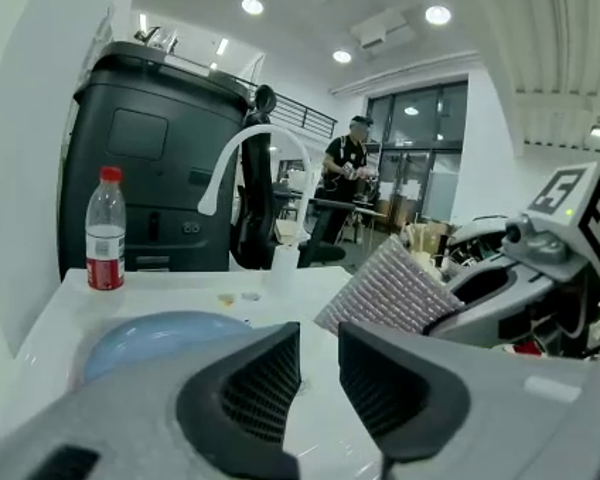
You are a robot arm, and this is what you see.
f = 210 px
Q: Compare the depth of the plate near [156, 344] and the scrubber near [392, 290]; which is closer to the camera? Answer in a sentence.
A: The scrubber is nearer the lens.
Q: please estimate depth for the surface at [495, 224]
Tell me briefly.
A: 71.9 centimeters.
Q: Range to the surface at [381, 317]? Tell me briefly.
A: 15.0 centimeters.
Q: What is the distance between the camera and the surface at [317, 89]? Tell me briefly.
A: Looks like 638.4 centimeters.
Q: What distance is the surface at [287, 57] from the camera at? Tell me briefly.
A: About 535.6 centimeters from the camera.
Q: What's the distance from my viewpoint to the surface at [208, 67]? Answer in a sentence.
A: It's 47.7 centimeters away.
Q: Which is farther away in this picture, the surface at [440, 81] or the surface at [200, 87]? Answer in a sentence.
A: That would be the surface at [440, 81].
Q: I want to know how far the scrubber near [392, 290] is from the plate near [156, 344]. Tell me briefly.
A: 34.3 centimeters or so.
